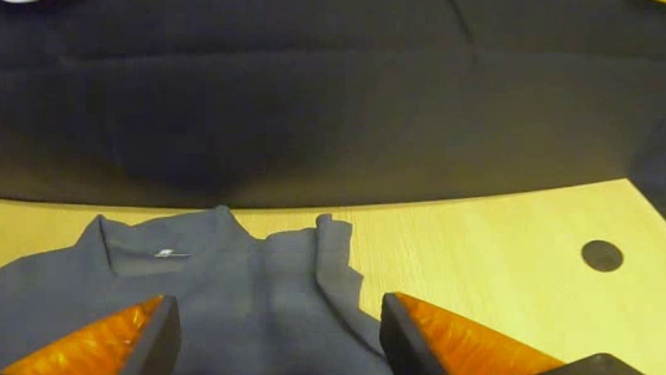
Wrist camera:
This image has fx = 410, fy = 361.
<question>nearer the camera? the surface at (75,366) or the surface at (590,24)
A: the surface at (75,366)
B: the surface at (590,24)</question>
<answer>A</answer>
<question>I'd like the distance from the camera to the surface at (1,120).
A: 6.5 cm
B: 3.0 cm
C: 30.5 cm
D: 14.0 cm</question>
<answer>C</answer>
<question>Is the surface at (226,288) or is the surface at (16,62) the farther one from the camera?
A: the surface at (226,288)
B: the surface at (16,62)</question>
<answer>A</answer>
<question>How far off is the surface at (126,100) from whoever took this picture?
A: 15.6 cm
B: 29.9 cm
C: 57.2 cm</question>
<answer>B</answer>
